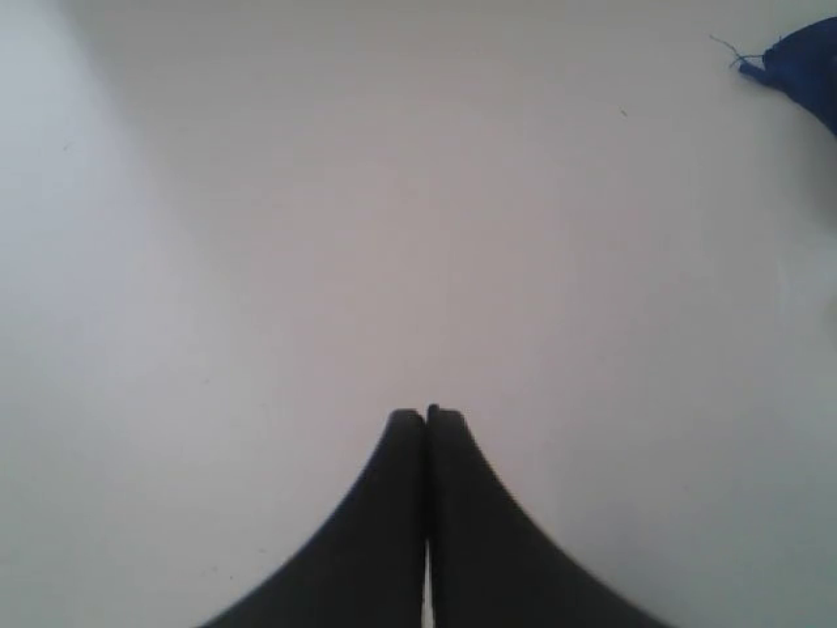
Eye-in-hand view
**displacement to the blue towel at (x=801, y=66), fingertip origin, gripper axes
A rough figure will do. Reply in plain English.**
222 mm right, 58 mm up and 299 mm forward, relative to the hand.

